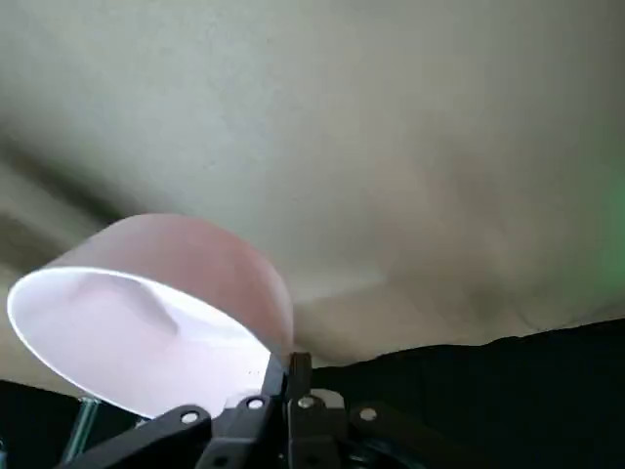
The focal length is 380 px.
From the camera, how far is pixel (53, 79)? A rough figure will do.

32cm

Estimate the camera's range to pixel (89, 102). A rough figure will do.

34cm

Quick one: pixel (435, 135) nearer the lens than pixel (191, 396)?

no

From where this photo was taken, how far away is pixel (519, 99)? A rough figure will do.

32cm

Could you check if pixel (132, 321) is closer to the camera than 30cm?

yes

distance camera pixel (333, 442)
A rough figure will do.

8cm

distance from pixel (89, 102) to pixel (333, 442)? A rough figure will do.

37cm

